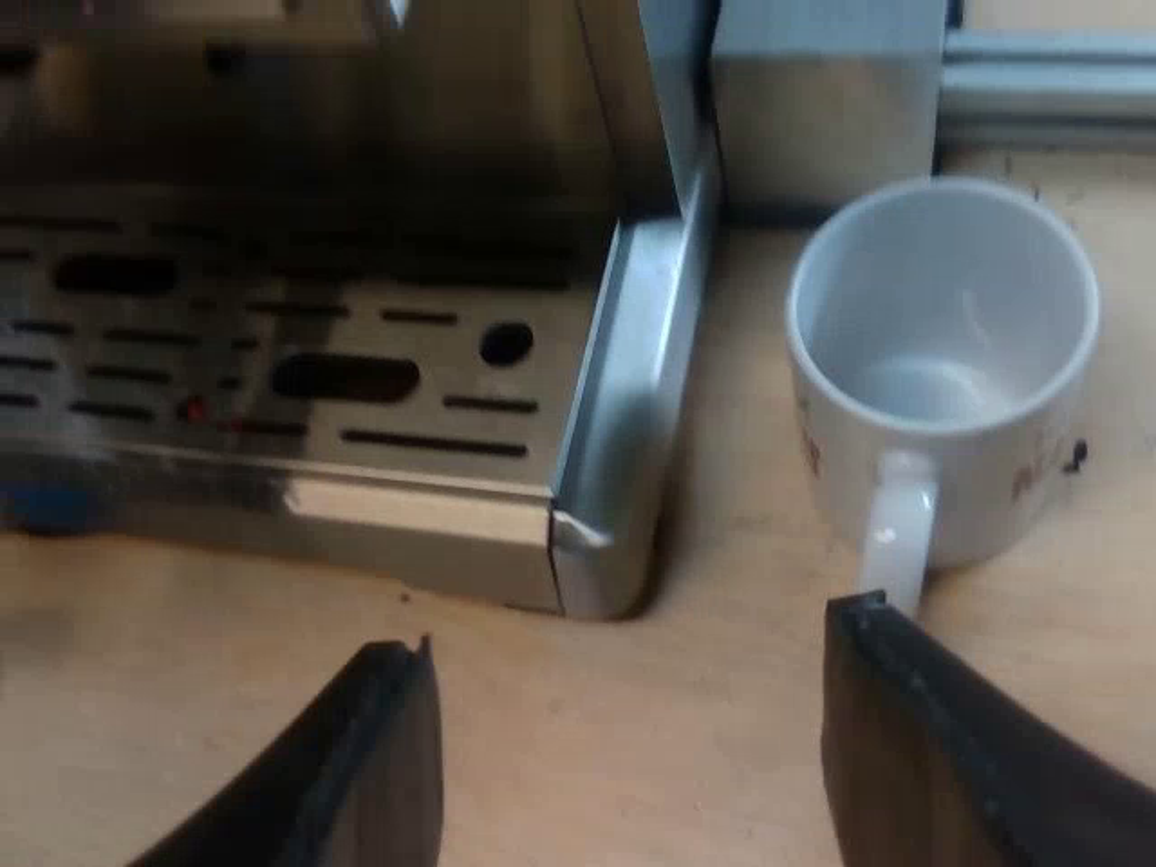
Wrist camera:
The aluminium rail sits 40 centimeters from the camera.
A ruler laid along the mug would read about 12 centimeters.
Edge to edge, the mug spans 8 centimeters.
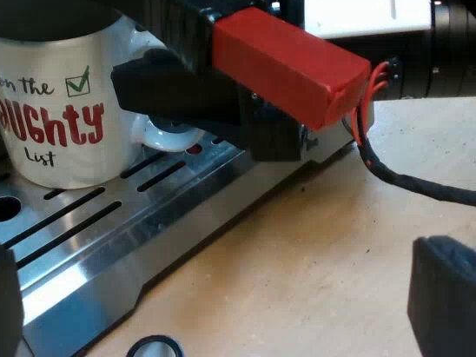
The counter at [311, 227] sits 36 centimeters from the camera.
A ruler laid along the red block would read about 5 centimeters.
